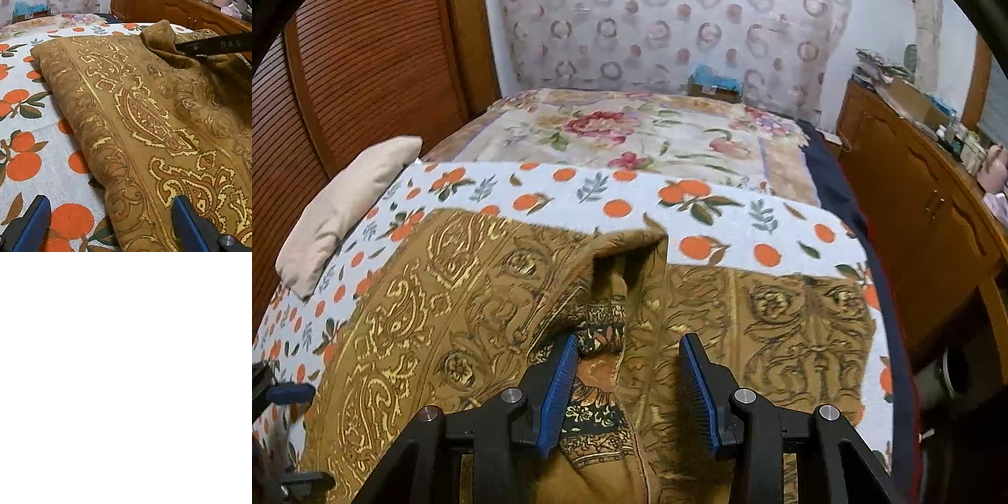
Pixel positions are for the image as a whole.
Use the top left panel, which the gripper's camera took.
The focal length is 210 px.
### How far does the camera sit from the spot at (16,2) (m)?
1.43 m

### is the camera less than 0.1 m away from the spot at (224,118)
no

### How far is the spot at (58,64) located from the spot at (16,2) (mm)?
1888 mm

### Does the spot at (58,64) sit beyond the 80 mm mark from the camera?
yes

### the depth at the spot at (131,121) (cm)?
14 cm

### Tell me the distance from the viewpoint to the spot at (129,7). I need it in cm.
179 cm

